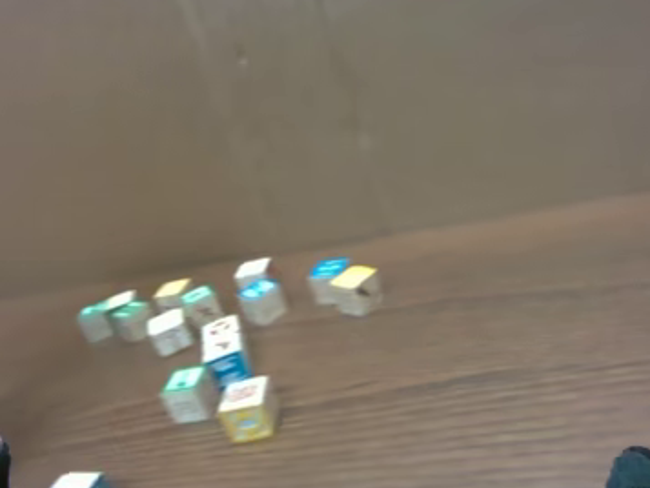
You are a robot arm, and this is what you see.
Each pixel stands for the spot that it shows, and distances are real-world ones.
Straight-line distance, the spot at (130, 436) to the spot at (357, 330): 20 centimetres.
The spot at (436, 115) lies at roughly 58 centimetres from the camera.
Relative to the camera, the spot at (102, 155) sits at a depth of 72 centimetres.
The depth of the spot at (423, 197) minus the depth of the spot at (357, 330) comes out to 13 centimetres.
Subtracting the depth of the spot at (130, 436) from that of the spot at (266, 213) gives 23 centimetres.
Going straight from the spot at (266, 213) to the spot at (490, 126) covers 27 centimetres.
The real-world distance between the spot at (436, 115) and the spot at (102, 155) is approximately 40 centimetres.
The spot at (490, 126) lies at roughly 57 centimetres from the camera.
